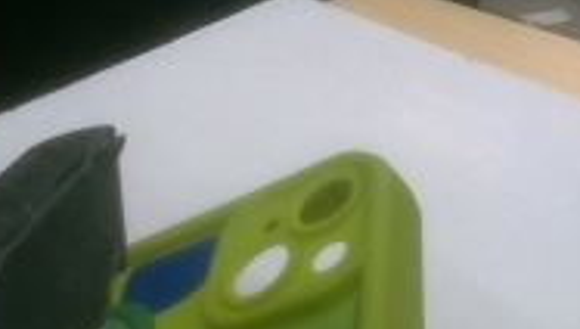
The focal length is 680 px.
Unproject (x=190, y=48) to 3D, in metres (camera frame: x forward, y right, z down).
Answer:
(0.509, -0.075, -0.089)

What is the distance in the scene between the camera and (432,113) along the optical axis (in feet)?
1.31

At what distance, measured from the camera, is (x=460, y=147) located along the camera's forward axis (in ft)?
1.20

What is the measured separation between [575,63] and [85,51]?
83.9 centimetres

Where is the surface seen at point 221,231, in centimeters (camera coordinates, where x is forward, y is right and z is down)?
(14.9, -1.5, 1.4)

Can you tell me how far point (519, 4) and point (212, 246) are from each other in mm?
2032

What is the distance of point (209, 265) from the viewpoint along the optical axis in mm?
143

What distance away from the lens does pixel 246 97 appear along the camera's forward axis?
0.44 m

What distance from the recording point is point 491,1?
2.02 meters

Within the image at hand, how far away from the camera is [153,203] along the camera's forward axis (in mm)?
364

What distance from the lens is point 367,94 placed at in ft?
1.39

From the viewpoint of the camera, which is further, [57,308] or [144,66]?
[144,66]

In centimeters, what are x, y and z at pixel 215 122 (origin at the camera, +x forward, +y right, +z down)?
(42.2, -4.6, -2.7)

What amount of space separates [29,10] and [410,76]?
746 millimetres

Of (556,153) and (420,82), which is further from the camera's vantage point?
(420,82)

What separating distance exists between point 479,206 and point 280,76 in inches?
7.18

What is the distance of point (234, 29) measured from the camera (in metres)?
0.53

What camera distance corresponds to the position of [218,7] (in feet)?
4.32

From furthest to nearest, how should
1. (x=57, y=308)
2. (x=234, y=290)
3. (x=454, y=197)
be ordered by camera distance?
(x=454, y=197) > (x=234, y=290) > (x=57, y=308)

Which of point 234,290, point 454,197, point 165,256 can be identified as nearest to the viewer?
point 234,290

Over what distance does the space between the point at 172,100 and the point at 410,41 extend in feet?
0.57

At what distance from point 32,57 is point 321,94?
28.83 inches

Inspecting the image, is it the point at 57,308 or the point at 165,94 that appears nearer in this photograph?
the point at 57,308
